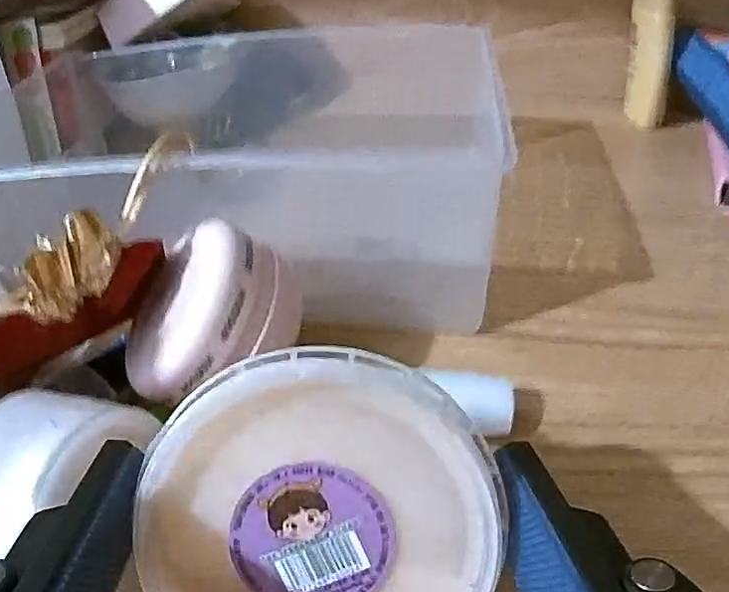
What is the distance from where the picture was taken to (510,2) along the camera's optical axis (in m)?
0.378

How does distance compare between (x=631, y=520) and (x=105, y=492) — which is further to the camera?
(x=631, y=520)

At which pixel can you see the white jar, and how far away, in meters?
[26, 475], 0.111 meters

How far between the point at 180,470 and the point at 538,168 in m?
0.284

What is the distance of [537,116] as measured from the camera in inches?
15.19

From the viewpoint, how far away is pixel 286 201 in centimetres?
20.1

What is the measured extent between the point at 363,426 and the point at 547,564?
37 millimetres

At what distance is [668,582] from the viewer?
7.1cm

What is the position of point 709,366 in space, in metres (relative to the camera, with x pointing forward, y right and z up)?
(0.207, 0.132, -0.026)

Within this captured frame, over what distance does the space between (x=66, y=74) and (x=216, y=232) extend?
0.234m

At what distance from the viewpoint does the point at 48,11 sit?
1.046 ft

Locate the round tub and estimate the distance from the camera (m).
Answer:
[319, 534], 0.095 m

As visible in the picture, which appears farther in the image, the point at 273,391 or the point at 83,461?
the point at 83,461

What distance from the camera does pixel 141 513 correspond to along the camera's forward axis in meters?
0.094

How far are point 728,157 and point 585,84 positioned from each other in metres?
0.144

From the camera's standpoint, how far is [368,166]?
187mm

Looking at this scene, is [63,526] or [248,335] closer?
[63,526]

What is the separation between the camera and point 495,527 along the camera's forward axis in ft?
0.312

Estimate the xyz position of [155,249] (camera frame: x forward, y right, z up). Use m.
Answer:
(0.191, -0.067, 0.015)
